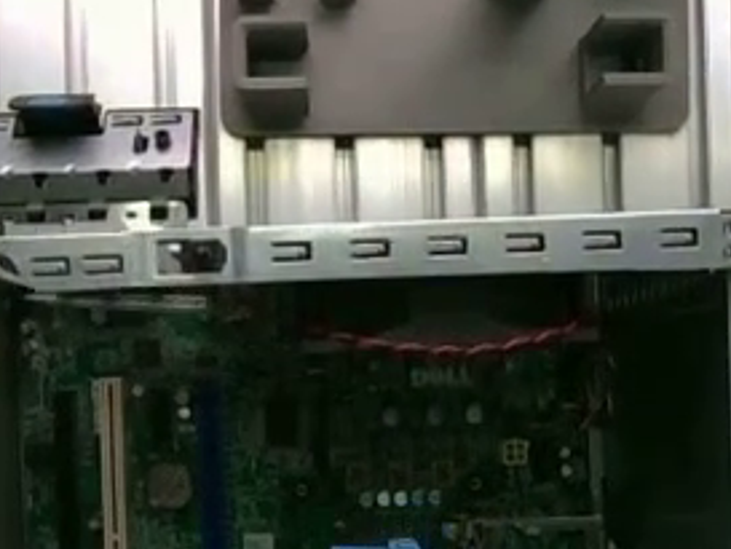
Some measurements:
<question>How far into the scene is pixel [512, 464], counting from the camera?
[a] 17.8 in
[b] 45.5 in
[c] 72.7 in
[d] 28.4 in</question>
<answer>[a]</answer>
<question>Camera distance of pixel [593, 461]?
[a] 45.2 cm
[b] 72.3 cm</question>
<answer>[a]</answer>
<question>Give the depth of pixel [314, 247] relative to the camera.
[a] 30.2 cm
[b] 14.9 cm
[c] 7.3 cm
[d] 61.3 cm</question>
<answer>[a]</answer>
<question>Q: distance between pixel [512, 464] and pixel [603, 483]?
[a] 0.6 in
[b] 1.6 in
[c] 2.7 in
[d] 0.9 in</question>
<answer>[b]</answer>
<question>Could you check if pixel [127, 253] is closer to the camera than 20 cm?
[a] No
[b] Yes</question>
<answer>[a]</answer>
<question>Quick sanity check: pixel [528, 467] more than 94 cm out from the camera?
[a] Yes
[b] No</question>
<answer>[b]</answer>
